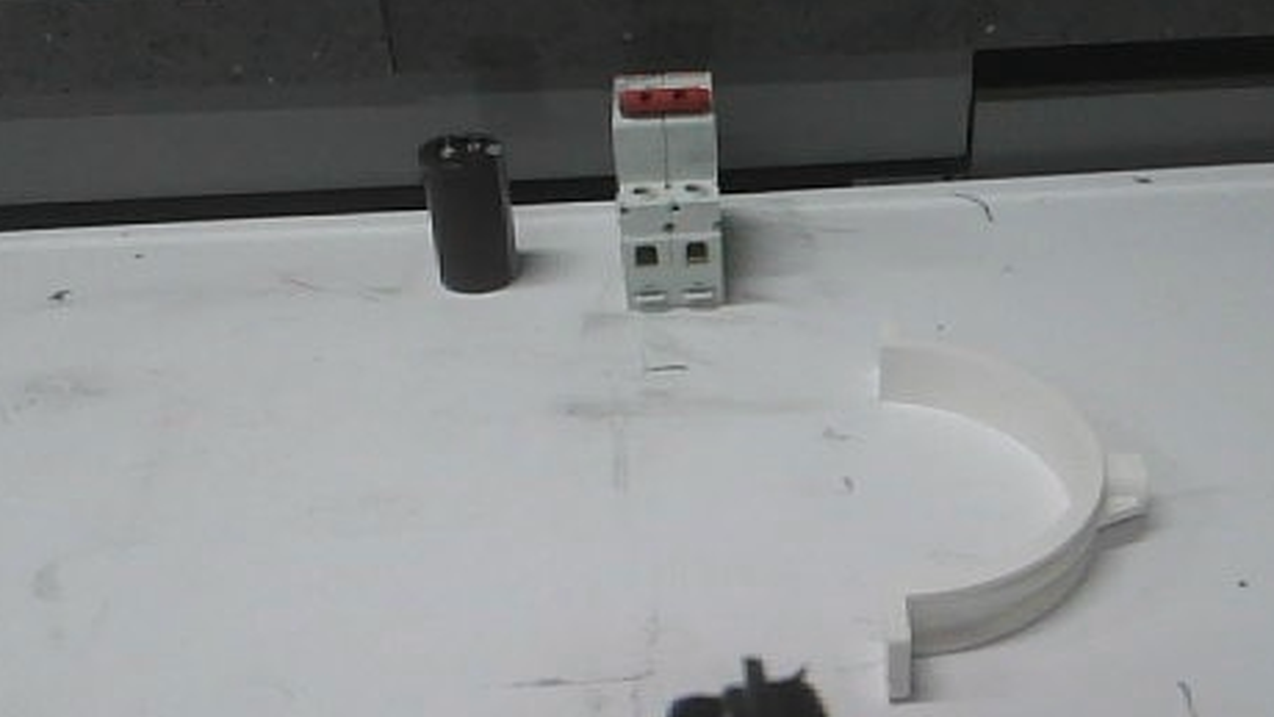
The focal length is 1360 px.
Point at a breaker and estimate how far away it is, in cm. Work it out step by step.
Location: (663, 114)
Edge pixels: (660, 76), (675, 305)
Apparent span = √((675 − 660)² + (305 − 76)²) = 229 px
Actual span ≈ 7.9 cm
Depth = focal length × actual span ÷ apparent span = 1360 × 7.9 ÷ 229 = 46.9 cm
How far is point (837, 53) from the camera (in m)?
0.526
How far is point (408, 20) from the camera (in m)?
0.515
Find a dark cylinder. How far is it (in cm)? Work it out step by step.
Location: (461, 164)
Edge pixels: (458, 137), (480, 291)
Apparent span = √((480 − 458)² + (291 − 137)²) = 156 px
Actual span ≈ 5.5 cm
Depth = focal length × actual span ÷ apparent span = 1360 × 5.5 ÷ 156 = 47.9 cm
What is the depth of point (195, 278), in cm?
52.1
